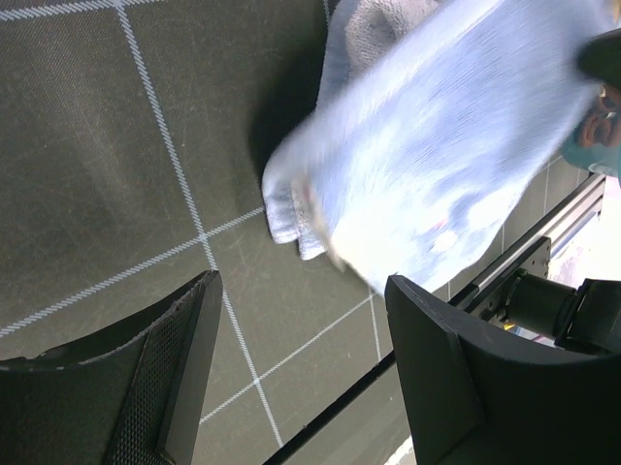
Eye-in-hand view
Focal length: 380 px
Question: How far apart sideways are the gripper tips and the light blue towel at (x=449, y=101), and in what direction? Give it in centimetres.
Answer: Best guess: 6.8cm to the right.

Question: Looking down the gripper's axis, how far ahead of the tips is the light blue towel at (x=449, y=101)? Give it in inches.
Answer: I'd say 3.1in.

